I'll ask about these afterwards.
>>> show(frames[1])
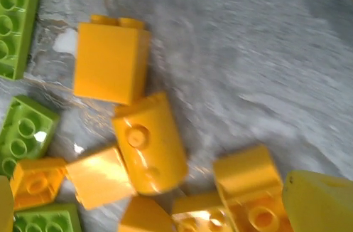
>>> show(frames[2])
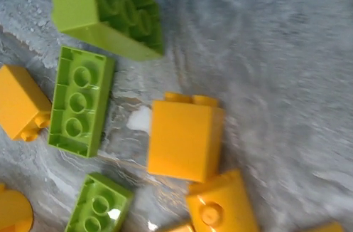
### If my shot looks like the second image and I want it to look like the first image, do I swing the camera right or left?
Right.

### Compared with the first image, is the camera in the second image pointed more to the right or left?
Left.

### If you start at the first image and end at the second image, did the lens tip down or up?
Up.

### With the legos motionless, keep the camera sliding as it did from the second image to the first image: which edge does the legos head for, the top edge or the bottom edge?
The top edge.

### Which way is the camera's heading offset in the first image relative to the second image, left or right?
Right.

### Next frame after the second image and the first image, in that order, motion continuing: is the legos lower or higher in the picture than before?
Higher.

